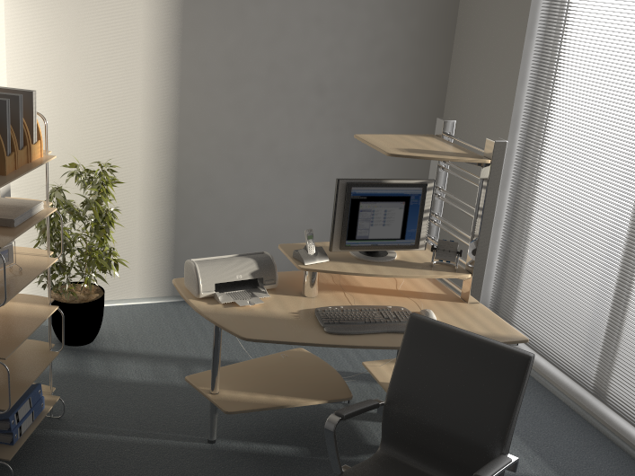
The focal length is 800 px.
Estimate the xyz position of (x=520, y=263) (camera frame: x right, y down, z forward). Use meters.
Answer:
(1.30, 0.16, 5.17)

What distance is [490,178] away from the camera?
12.6 ft

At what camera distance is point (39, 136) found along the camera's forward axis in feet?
11.4

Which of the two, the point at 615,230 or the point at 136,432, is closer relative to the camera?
the point at 136,432

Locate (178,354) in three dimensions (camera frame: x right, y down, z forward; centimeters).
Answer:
(-84, 70, 477)

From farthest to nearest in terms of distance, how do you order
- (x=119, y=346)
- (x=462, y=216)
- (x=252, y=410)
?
(x=462, y=216)
(x=119, y=346)
(x=252, y=410)

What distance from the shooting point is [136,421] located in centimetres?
406

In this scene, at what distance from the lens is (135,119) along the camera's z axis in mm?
4981

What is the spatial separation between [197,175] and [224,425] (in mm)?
1831

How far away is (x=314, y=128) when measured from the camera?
17.9 ft

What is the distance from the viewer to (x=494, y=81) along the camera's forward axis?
5214 millimetres

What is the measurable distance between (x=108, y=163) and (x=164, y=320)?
1.17 m

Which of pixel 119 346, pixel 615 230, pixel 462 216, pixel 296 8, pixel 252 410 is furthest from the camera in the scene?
pixel 462 216

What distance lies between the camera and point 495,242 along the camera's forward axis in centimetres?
535

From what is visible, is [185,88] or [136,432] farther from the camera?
[185,88]

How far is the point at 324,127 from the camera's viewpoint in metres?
5.49

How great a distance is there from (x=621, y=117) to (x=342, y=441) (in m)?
2.24

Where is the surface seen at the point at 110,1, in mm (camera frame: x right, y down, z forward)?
(-1233, -1413, 4690)

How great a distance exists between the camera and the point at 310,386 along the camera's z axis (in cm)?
401

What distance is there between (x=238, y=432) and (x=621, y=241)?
7.44 feet

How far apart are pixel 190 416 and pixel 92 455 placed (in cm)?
58

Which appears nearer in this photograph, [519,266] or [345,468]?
[345,468]

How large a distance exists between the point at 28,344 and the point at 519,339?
93.6 inches
